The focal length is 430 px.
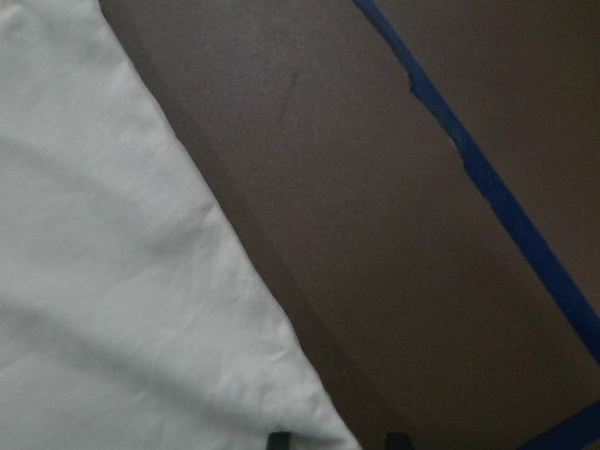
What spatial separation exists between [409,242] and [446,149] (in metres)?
0.043

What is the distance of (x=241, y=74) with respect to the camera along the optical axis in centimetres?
19.7

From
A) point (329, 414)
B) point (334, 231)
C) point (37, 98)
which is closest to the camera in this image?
point (329, 414)

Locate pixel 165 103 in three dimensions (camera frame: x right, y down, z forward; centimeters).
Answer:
(-6.2, -5.5, 19.8)

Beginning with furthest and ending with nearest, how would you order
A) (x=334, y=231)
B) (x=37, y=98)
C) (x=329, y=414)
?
1. (x=37, y=98)
2. (x=334, y=231)
3. (x=329, y=414)

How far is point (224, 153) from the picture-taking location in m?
0.190

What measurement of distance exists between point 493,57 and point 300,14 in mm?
89

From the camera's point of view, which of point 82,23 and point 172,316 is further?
point 82,23

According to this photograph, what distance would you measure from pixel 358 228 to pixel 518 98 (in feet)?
0.287

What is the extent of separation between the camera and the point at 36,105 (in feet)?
0.661

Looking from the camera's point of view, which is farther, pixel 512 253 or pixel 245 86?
pixel 245 86

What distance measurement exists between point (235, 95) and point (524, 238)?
136mm

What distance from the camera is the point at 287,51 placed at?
0.198m

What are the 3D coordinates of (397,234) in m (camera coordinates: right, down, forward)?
(0.039, 0.005, 0.174)

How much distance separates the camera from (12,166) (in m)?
0.196

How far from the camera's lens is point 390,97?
0.617ft

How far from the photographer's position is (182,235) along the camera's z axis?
7.04 inches

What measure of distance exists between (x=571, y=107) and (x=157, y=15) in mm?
191

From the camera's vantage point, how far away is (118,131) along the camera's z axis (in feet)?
0.634

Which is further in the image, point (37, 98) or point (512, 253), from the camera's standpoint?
point (37, 98)

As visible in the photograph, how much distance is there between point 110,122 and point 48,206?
4.6 cm

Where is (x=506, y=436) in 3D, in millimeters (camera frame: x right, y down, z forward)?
(73, 76, 154)

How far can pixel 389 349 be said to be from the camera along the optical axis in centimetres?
16.5
